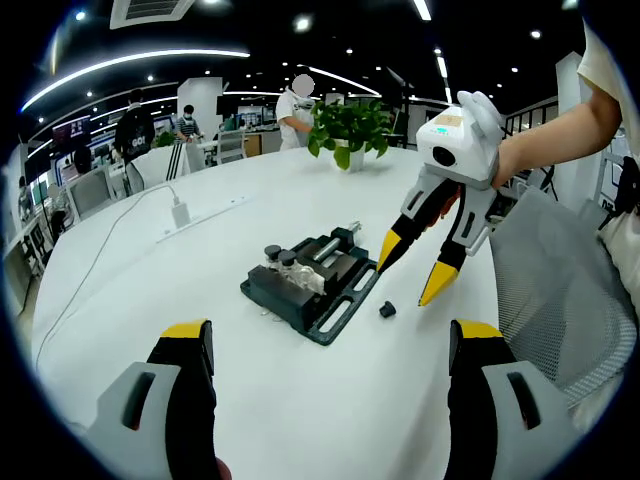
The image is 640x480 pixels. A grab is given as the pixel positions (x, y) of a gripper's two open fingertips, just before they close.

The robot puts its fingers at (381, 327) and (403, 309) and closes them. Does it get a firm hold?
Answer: No

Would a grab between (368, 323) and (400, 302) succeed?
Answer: Yes

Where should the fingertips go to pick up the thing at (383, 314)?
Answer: [[374, 321], [396, 304]]

